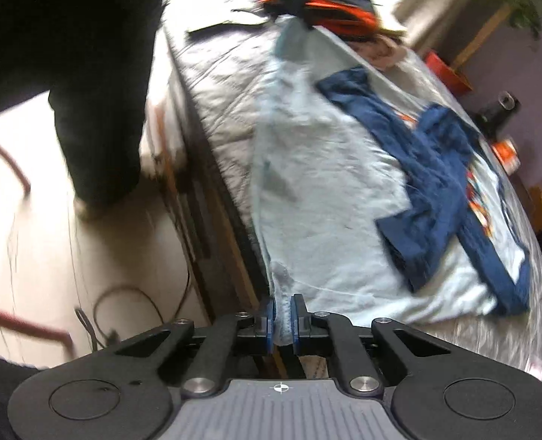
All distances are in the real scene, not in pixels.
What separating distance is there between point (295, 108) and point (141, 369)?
245mm

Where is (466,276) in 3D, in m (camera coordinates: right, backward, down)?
(0.228, -0.217, 0.063)

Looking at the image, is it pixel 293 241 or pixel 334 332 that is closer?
pixel 334 332

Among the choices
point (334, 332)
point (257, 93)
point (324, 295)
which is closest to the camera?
point (334, 332)

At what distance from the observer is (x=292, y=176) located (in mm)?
198

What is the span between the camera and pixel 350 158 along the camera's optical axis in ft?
0.745

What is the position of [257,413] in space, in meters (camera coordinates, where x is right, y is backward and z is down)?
(-0.004, -0.044, 0.044)

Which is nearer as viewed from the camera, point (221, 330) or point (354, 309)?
point (221, 330)

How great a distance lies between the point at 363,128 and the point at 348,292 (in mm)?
186

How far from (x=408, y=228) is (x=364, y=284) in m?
0.078

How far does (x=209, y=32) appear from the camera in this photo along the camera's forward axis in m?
0.275

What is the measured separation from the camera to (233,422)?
0.041m

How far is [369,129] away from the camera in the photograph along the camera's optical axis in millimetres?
259

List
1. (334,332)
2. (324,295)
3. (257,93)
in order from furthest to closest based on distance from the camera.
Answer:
(257,93) → (324,295) → (334,332)

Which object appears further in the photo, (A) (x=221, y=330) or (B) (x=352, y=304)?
(B) (x=352, y=304)

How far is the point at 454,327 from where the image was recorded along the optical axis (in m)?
0.188

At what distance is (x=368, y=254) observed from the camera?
0.190 metres

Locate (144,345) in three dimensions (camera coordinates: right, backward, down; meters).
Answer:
(-0.046, -0.071, 0.043)

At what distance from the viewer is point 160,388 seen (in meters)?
0.049

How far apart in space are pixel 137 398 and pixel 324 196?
189mm

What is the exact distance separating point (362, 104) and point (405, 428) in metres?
0.318

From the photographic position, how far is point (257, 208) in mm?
176
